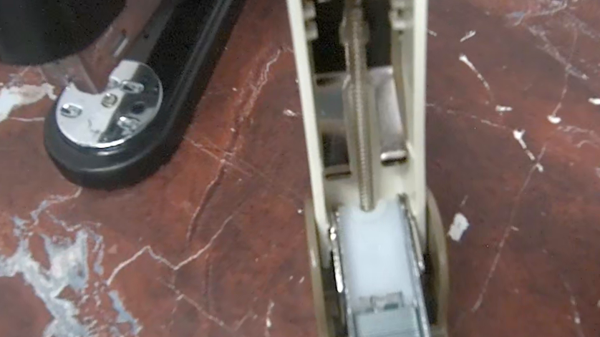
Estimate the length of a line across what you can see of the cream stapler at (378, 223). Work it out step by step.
Actual size ≈ 2.7 cm
Endpoints: (307, 231), (439, 218)
Size in pixels = √((439 - 307)² + (231 - 218)²) = 133 px
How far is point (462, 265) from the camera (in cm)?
11.9
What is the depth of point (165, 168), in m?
0.135
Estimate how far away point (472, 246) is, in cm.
12.2
